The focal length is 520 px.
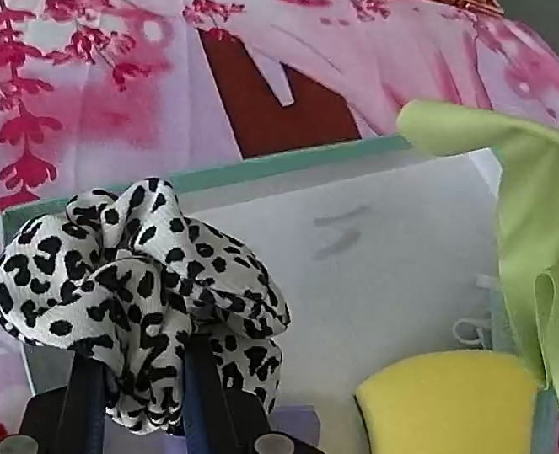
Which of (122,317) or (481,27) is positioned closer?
(122,317)

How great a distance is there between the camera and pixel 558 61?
47.8cm

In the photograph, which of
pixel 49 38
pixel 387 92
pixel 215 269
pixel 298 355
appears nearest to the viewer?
pixel 215 269

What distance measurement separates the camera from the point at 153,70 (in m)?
0.270

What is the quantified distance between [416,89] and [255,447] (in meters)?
0.312

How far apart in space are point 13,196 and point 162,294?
130 mm

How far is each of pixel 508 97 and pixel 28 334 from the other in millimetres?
405

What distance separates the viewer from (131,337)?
0.109 m

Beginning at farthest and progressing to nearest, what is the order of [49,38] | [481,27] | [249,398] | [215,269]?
[481,27] > [49,38] > [215,269] > [249,398]

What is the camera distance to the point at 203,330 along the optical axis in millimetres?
117

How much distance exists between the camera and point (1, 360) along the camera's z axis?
16.7cm

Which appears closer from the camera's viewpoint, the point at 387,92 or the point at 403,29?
the point at 387,92

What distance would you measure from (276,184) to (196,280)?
0.131 metres

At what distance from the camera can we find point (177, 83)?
0.887 feet

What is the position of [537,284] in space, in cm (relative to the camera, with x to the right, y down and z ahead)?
(10.6, 2.2, 19.0)

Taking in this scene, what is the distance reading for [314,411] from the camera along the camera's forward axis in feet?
0.639

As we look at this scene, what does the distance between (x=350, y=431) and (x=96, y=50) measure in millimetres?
231

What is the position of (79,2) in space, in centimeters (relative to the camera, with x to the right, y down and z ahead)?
(-11.6, -13.9, 27.9)

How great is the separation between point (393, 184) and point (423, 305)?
71 millimetres

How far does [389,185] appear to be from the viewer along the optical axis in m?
0.284

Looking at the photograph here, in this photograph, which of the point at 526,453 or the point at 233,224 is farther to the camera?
the point at 233,224

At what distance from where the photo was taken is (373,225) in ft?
0.869

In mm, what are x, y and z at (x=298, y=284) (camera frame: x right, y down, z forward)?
(9, 25, 231)
